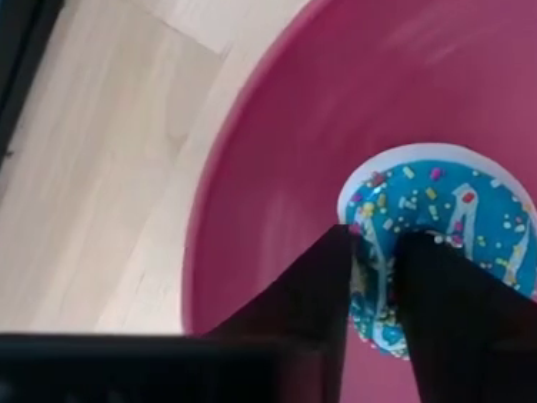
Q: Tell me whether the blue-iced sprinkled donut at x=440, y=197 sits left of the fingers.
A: Nope.
